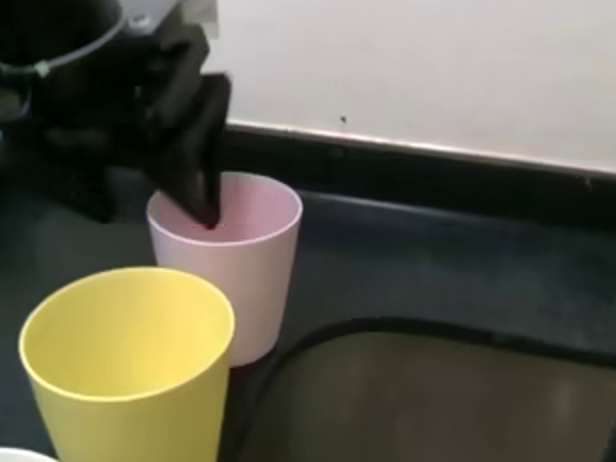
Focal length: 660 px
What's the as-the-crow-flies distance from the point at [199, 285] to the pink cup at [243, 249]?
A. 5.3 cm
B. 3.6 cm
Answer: B.
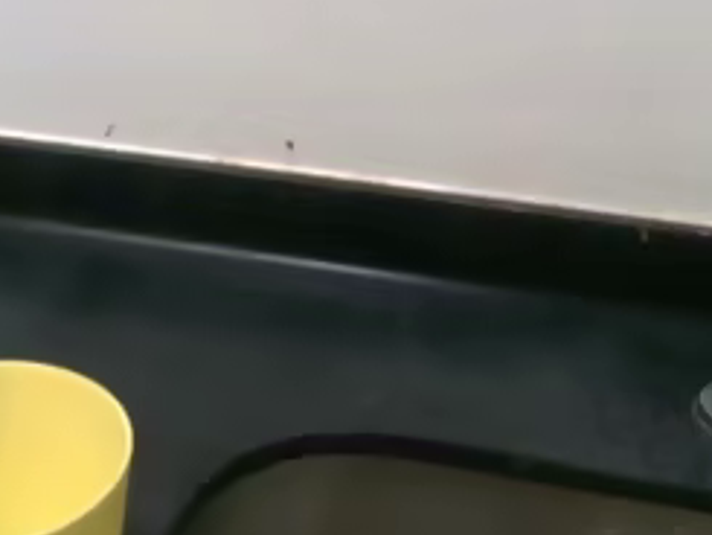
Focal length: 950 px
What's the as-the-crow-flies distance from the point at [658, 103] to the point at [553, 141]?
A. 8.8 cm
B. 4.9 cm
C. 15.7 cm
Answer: B.
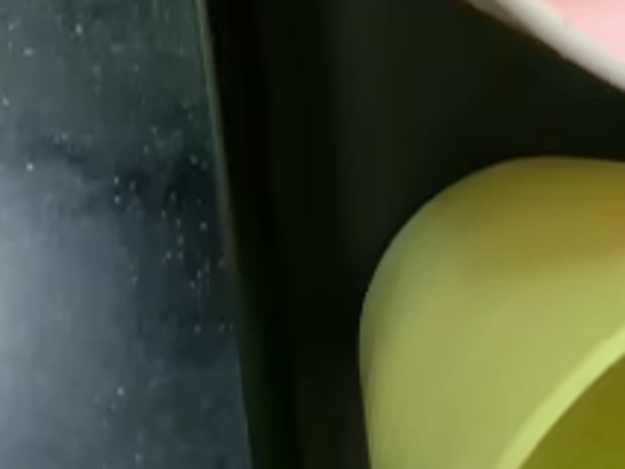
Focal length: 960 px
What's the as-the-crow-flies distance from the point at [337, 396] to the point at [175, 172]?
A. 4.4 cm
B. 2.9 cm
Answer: A.
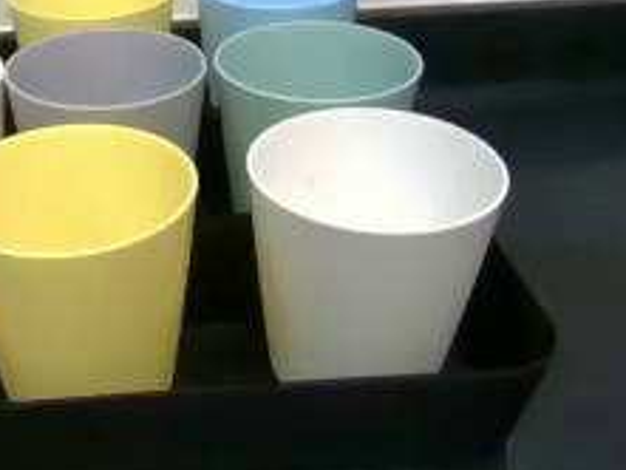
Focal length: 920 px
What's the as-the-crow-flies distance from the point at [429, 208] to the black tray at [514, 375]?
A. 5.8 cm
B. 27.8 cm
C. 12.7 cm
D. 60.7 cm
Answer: A.
